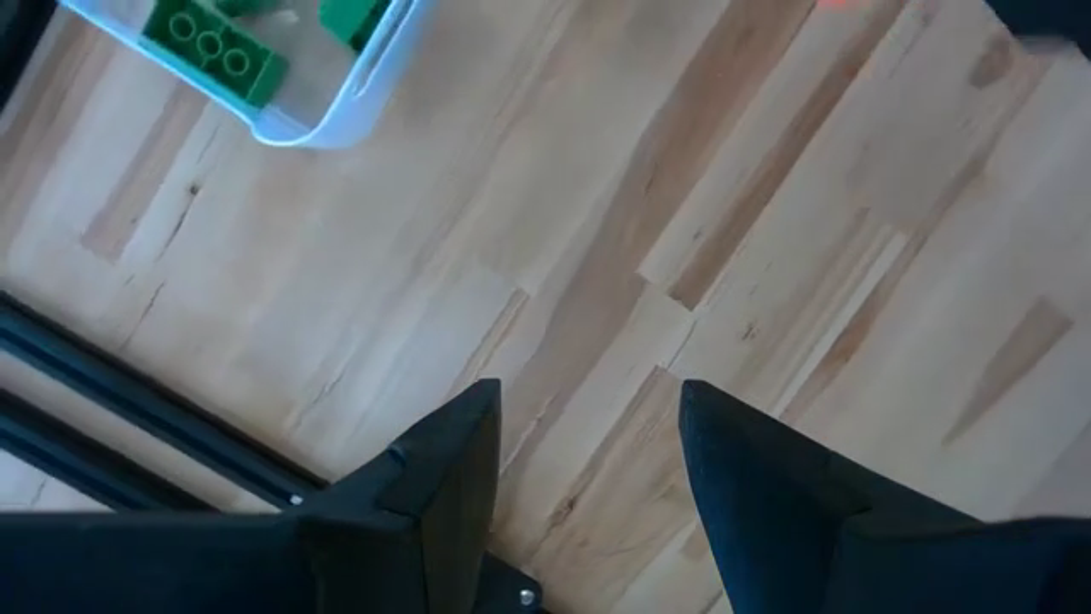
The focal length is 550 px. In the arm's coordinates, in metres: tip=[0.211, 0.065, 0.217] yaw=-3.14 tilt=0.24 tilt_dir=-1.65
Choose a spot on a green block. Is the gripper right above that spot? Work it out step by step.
Green block: at (195, 40)
Spot straight below the gripper: (560, 301)
Offset right in the image ~ -0.198 m
Offset up in the image ~ 0.145 m
Image right, in the arm's axes = (cos(yaw), sin(yaw)) = (cos(-3.14), sin(-3.14)) = (-1.000, -0.002)
Image up, in the arm's axes = (-sin(yaw), cos(yaw)) = (0.002, -1.000)
Move = offset right * image right + offset up * image up = -0.198 * (-1.000, -0.002) + 0.145 * (0.002, -1.000) = (0.198, -0.145) m
Goal = tip + move = (0.211, 0.065) + (0.198, -0.145) = (0.409, -0.080) m
Distance to move = sqrt(0.198**2 + (-0.145)**2) = 0.245 m
Lined up (within 0.02 m)? 0.245 >= 0.02, so no
